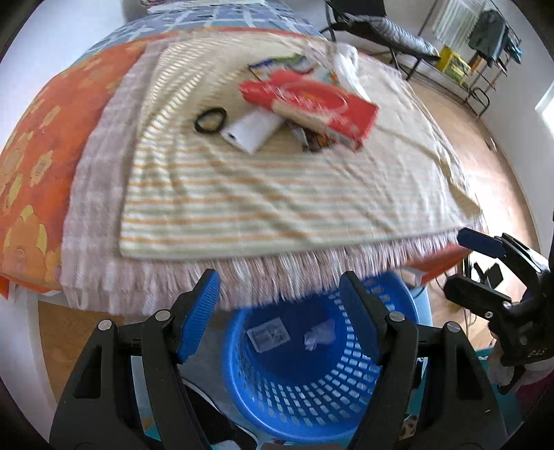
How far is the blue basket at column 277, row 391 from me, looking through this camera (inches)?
10.8 inches
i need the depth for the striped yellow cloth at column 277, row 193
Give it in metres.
0.191 metres
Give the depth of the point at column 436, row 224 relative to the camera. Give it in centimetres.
22.5 centimetres
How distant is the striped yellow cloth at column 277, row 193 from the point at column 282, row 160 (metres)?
0.039 metres
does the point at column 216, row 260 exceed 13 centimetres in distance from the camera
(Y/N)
Y
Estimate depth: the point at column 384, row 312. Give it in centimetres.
7.4 centimetres
